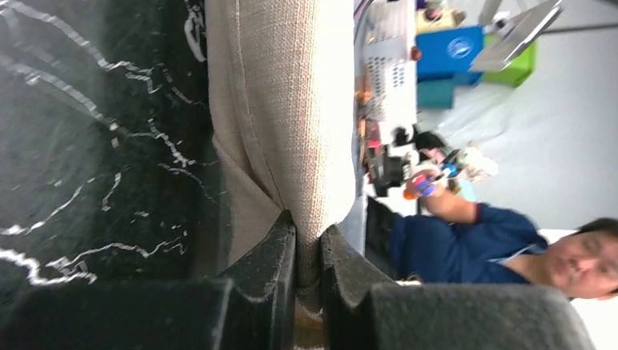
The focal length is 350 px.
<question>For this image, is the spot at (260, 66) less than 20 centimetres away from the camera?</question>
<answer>yes</answer>
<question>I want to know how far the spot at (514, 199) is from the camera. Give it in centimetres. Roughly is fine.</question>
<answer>243 centimetres, roughly.</answer>
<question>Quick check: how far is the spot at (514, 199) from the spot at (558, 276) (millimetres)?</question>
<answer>Looks like 1569 millimetres.</answer>
